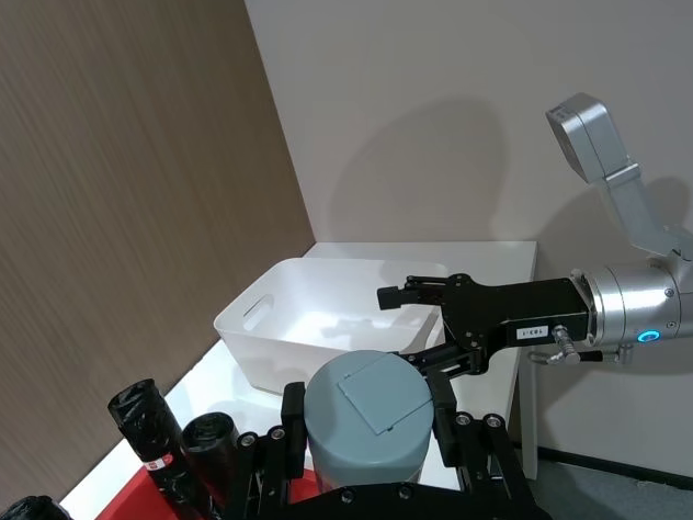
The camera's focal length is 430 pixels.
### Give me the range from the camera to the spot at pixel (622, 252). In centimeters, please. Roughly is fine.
75 centimeters.

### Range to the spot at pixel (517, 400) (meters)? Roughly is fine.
1.01 meters.

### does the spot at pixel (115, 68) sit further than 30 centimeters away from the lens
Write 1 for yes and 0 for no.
1

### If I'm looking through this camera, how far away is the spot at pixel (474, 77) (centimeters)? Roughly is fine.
69 centimeters.

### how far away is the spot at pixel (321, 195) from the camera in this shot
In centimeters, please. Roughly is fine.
95 centimeters.

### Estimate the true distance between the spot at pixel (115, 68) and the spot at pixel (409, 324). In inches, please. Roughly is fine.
22 inches.

